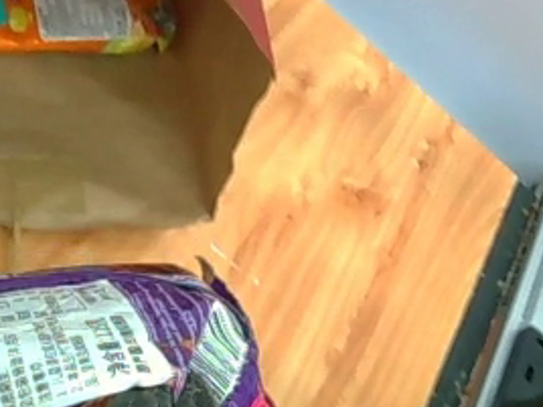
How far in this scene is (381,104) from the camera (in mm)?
687

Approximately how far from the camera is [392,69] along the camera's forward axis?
2.361ft

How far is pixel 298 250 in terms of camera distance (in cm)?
55.3

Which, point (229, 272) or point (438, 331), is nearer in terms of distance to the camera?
point (229, 272)

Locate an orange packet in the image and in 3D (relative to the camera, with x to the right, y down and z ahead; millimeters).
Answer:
[53,5], at (-140, -127, 506)

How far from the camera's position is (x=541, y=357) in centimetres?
62.5

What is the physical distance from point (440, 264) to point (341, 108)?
0.146m

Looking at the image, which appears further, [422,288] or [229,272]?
[422,288]

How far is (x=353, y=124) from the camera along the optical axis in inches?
25.72

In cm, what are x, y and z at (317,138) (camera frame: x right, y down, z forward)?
(3.3, -4.8, 62.1)

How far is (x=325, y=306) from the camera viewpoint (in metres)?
0.542

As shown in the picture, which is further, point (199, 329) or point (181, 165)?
point (181, 165)

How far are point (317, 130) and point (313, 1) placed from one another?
142 mm

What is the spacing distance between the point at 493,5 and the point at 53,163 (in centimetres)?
43.6

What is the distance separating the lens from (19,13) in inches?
19.30

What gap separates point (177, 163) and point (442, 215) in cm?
24.1

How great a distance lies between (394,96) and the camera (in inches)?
27.67

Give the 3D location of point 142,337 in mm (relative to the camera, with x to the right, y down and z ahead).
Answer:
(-22, 23, 134)
